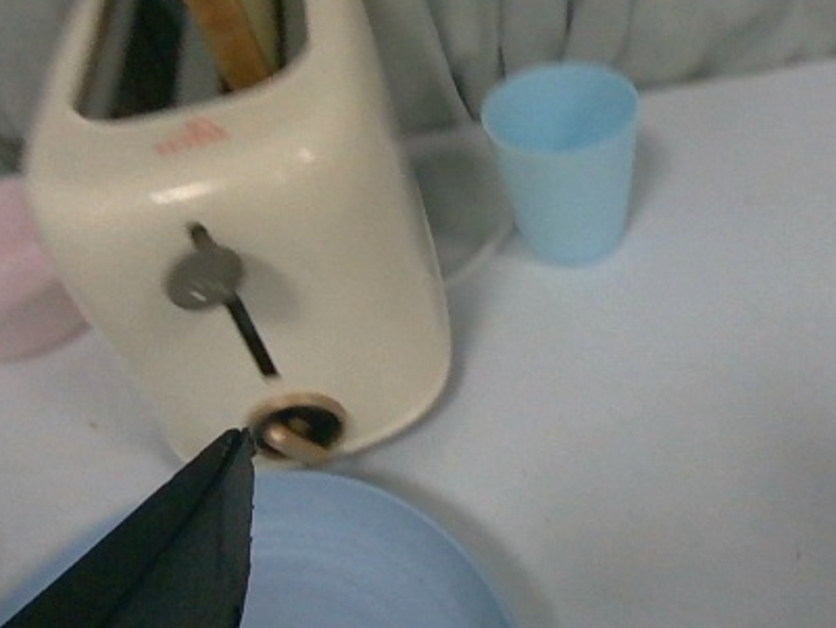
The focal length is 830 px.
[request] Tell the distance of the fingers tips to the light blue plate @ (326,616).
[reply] 25.6 cm, roughly.
